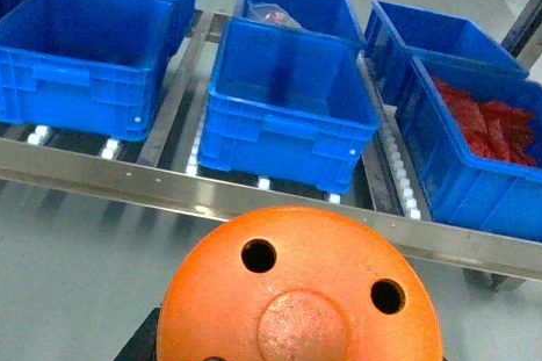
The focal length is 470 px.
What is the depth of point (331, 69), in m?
1.206
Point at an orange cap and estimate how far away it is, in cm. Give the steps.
Position in the image: (301, 334)
Edge pixels: (158, 337), (440, 337)
Apparent span = 440 − 158 = 282 px
True span ≈ 4.5 cm
Depth = focal length × true span / apparent span = 470 × 4.5 / 282 = 7.5 cm
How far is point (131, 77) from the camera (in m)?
0.858
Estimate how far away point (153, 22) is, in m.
1.209
